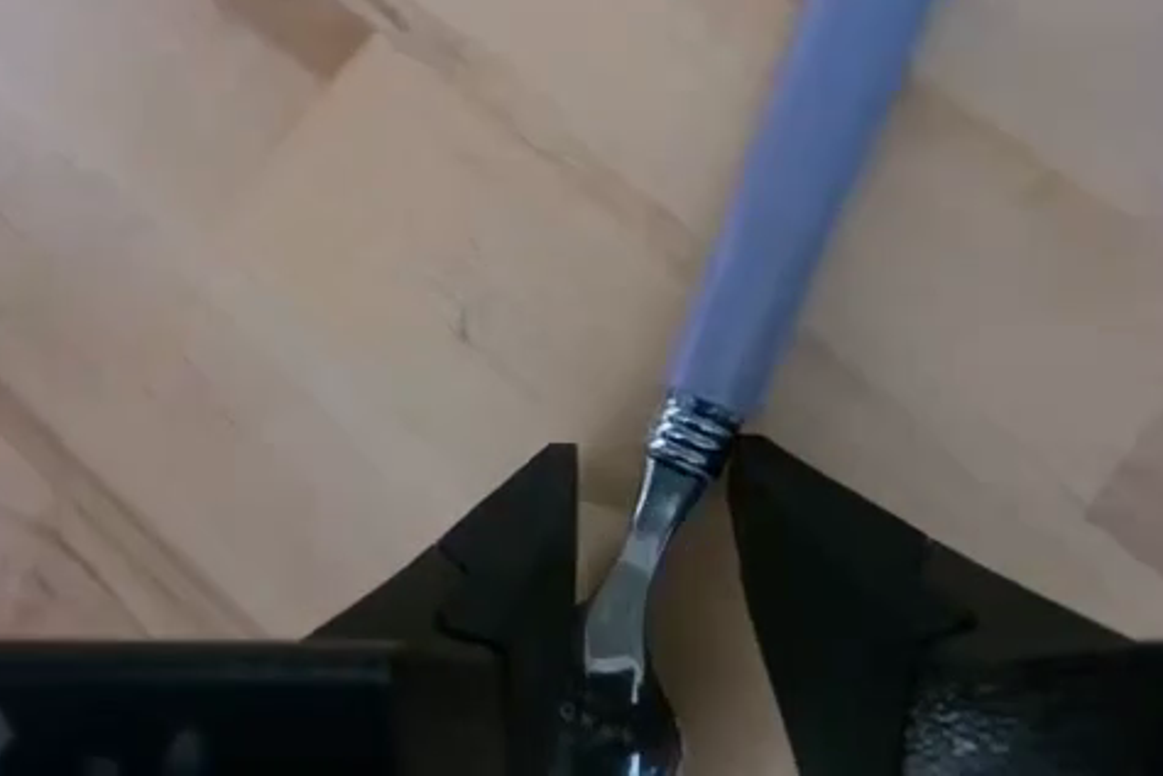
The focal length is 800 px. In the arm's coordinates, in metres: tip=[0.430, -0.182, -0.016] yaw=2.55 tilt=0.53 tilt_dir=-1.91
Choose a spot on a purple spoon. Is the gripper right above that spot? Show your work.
Purple spoon: pixel (767, 285)
Spot straight below the gripper: (666, 480)
Gap right in the image ≈ 0.013 m
Gap up in the image ≈ 0.022 m
Image right, in the arm's axes = (cos(yaw), sin(yaw)) = (cos(2.55), sin(2.55)) = (-0.830, 0.558)
Image up, in the arm's axes = (-sin(yaw), cos(yaw)) = (-0.558, -0.830)
Move = gap right × image right + gap up × image up = 0.013 × (-0.830, 0.558) + 0.022 × (-0.558, -0.830) = (-0.023, -0.011) m
Goal = tip + move = (0.430, -0.182) + (-0.023, -0.011) = (0.407, -0.193) m
Length of the move = √((-0.023)² + (-0.011)²) = 0.025 m
Lined up (within 0.02 m)? 0.025 ≥ 0.02, so no
